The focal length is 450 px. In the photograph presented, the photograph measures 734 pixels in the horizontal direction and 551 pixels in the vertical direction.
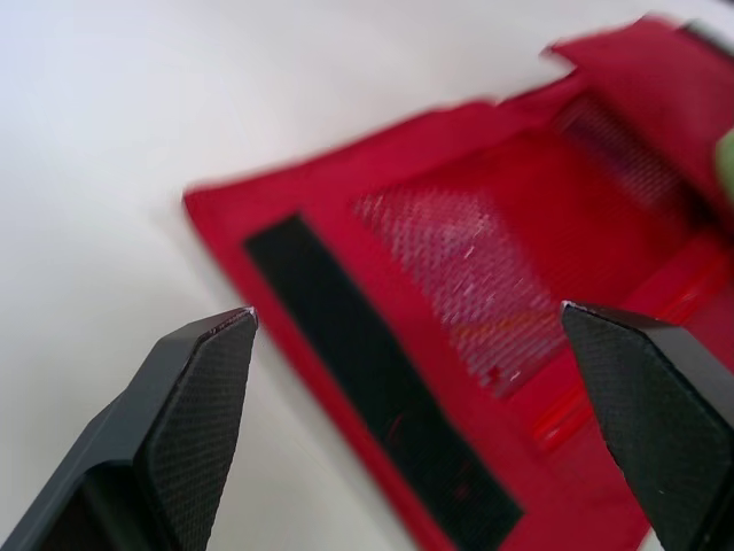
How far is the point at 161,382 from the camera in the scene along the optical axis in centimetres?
6.5

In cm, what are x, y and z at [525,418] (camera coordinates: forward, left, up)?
(14.5, -5.0, -4.5)

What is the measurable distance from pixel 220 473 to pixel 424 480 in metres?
0.069

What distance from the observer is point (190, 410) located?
2.62 inches

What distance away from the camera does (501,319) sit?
6.42 inches

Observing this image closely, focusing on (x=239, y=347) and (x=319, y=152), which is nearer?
(x=239, y=347)

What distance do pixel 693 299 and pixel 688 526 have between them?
0.156 m

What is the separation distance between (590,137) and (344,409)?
193 mm

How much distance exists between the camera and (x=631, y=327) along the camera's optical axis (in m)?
0.076

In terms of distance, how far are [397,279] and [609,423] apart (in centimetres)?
8.8

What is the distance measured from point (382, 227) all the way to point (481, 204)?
0.051m

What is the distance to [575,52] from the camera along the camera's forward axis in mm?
218

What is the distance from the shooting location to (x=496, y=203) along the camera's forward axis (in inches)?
7.75

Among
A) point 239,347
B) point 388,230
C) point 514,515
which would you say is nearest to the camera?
point 239,347

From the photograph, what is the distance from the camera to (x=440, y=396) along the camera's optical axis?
142 millimetres

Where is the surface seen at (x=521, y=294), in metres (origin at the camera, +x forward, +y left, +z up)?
(0.172, -0.058, -0.006)

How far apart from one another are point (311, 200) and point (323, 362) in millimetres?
64

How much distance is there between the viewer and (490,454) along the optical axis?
0.447 feet

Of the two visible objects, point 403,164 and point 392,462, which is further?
point 403,164

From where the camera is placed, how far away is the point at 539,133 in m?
0.232

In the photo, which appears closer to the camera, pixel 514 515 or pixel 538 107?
pixel 514 515

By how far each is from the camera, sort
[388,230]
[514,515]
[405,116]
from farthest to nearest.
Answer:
[405,116] → [388,230] → [514,515]

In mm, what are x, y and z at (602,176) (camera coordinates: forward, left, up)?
(221, -116, 51)
